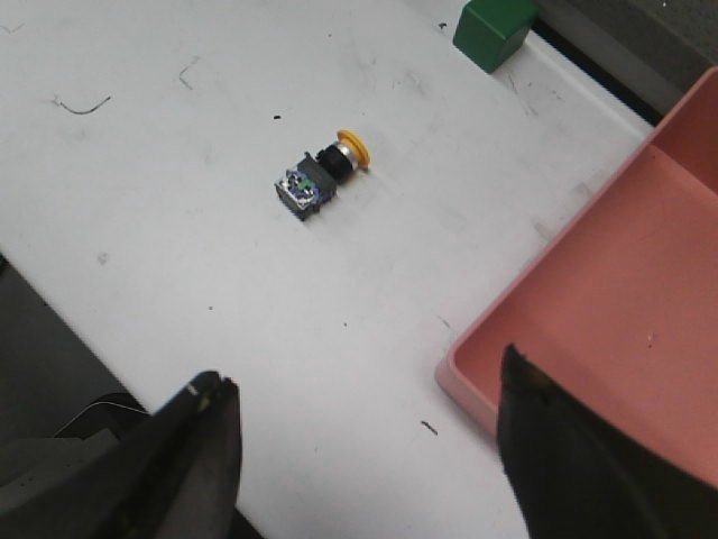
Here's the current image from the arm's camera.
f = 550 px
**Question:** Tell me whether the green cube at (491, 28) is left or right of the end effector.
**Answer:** right

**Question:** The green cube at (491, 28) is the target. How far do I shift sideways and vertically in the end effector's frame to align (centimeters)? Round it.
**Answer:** right by 11 cm; up by 9 cm

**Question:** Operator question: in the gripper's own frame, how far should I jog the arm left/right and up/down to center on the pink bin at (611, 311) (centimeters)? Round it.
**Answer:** right by 20 cm; down by 13 cm

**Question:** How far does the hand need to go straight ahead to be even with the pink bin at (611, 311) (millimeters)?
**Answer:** 308 mm

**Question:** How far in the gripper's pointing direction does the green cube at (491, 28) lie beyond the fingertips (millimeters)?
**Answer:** 411 mm

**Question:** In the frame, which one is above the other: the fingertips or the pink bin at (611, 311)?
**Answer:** the pink bin at (611, 311)

